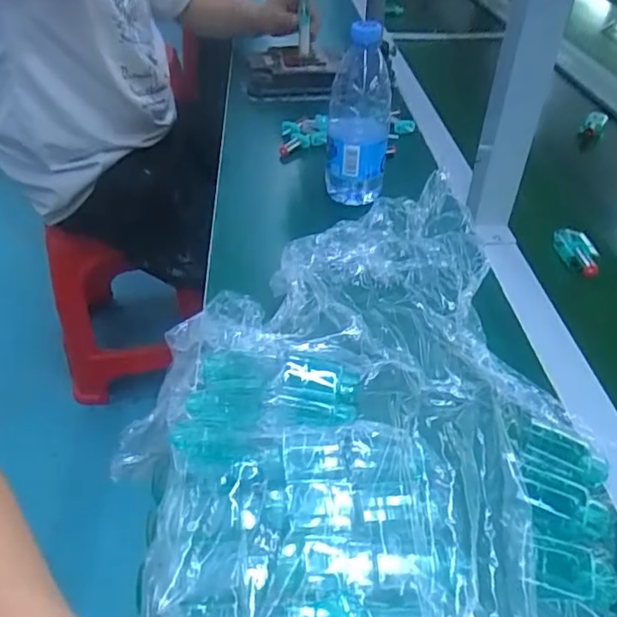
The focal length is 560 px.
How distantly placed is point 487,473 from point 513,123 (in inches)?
14.69

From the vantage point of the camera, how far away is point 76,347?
131.9 cm

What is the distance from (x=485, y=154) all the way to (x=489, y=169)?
1.8 cm

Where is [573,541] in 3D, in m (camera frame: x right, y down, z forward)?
(0.169, 0.149, 0.359)

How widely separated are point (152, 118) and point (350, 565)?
0.897 meters

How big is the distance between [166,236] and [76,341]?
0.452m

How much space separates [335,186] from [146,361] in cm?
76.7

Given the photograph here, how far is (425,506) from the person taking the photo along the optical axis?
1.213 feet

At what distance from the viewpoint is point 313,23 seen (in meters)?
1.002

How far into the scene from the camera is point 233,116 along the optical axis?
99.1cm

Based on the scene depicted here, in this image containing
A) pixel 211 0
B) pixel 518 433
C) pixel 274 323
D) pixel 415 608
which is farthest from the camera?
pixel 211 0

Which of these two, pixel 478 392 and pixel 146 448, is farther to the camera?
pixel 146 448

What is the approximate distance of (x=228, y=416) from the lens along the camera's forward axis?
0.417 metres

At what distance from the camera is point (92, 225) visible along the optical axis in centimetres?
104.5

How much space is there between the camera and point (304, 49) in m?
1.036

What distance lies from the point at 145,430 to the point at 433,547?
0.278 metres

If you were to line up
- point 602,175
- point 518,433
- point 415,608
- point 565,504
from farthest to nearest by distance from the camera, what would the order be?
1. point 602,175
2. point 518,433
3. point 565,504
4. point 415,608

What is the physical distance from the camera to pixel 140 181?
3.344 feet

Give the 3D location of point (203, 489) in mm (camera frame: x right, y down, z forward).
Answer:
(-67, 115, 357)

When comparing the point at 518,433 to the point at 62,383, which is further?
the point at 62,383

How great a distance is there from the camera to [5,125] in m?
0.926

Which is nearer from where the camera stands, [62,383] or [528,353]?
[528,353]

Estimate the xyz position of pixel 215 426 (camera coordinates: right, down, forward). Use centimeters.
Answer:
(-6.7, 8.5, 40.7)
